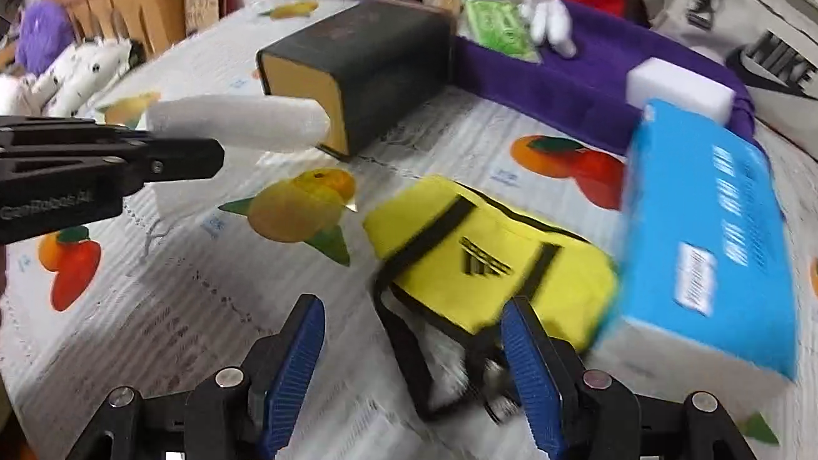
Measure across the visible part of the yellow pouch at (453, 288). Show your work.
Real size ≈ 9.6 cm
Opposite edges: (381, 318), (580, 236)
Size in pixels = √((580 - 381)² + (318 - 236)²) = 215 px
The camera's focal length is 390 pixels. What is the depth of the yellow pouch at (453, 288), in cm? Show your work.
Distance from the camera = focal length · real size / size in pixels = 390 · 9.6 / 215 = 17.4 cm
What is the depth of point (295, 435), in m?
0.13
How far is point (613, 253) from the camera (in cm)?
17.8
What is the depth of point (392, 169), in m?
0.23
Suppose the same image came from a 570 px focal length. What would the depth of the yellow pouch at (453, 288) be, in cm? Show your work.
Distance from the camera = focal length · real size / size in pixels = 570 · 9.6 / 215 = 25.5 cm
